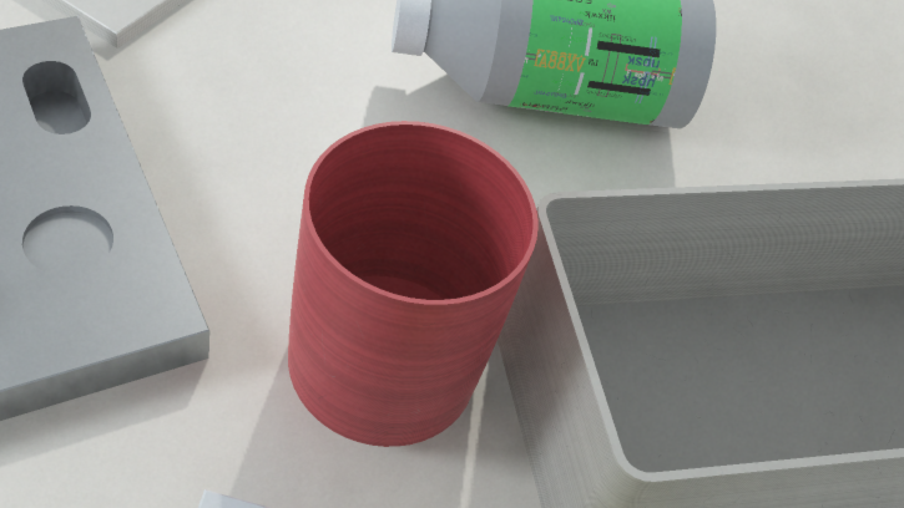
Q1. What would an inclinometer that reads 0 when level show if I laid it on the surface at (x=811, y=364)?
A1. 0 degrees.

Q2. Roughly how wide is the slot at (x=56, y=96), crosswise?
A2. 2 centimeters.

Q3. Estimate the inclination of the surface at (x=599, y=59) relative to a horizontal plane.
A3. 59 degrees.

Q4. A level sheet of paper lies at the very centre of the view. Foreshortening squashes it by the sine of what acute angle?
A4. 51 degrees.

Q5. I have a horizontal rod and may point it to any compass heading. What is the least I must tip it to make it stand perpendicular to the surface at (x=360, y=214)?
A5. 1 degree.

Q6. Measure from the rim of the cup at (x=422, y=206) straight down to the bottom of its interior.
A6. 8 centimeters.

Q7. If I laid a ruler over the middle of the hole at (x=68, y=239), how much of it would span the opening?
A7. 3 centimeters.

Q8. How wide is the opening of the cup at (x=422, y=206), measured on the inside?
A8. 7 centimeters.

